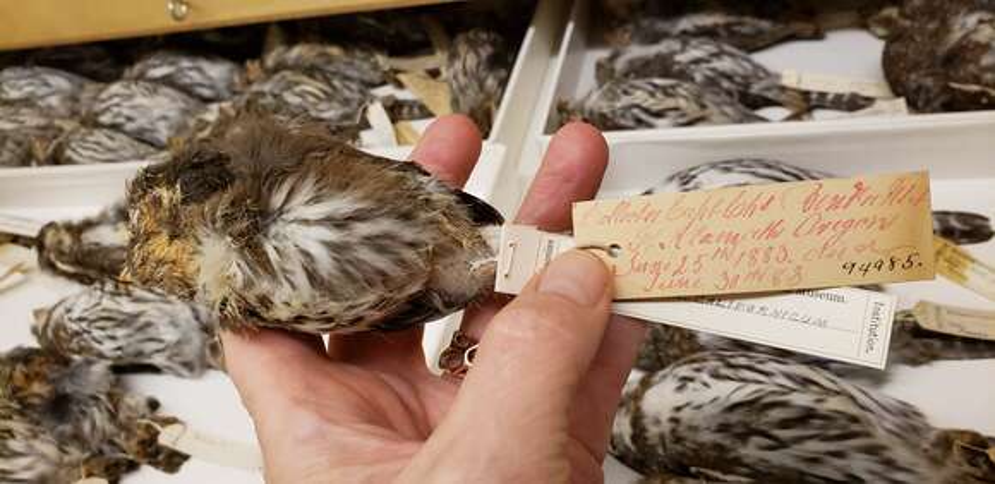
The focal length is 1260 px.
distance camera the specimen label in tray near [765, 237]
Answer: ~280 mm
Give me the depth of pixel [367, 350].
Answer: ~359 mm
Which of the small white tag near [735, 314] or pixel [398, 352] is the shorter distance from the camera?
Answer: The small white tag near [735, 314]
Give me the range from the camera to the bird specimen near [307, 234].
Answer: ~281 mm
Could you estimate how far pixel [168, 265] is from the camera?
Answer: ~289 mm
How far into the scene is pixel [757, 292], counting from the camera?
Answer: ~283 mm
